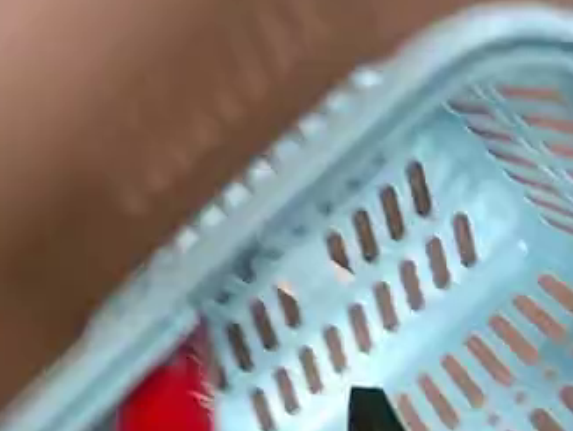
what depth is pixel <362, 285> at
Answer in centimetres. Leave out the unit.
44.7
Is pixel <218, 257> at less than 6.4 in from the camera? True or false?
false
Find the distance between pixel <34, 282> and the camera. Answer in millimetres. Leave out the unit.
417
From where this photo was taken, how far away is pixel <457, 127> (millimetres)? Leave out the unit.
417
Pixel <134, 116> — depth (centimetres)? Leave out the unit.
39.7
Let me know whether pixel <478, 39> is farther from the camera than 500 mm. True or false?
false
